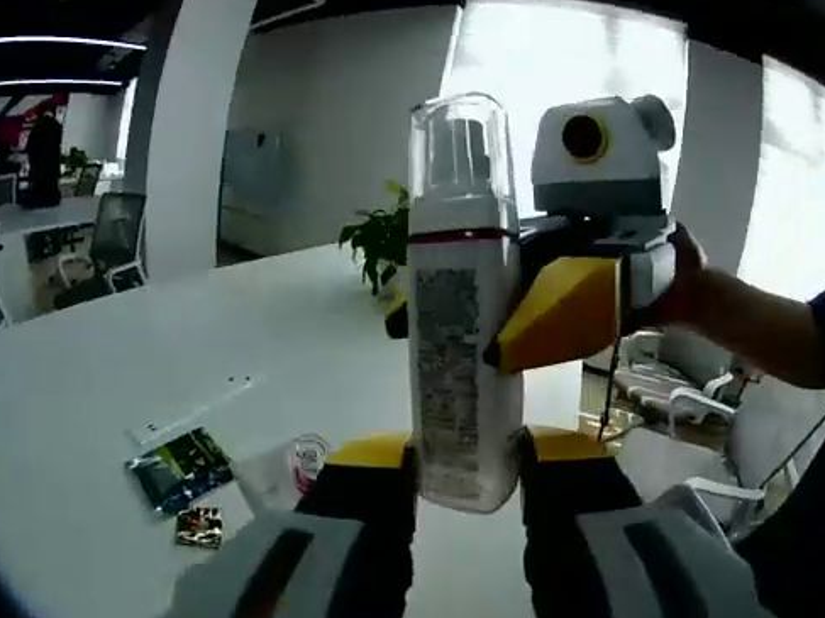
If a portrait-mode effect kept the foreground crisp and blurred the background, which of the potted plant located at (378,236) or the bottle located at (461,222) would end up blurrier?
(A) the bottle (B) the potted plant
(B)
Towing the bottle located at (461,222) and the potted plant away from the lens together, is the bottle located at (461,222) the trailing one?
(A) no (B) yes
(B)
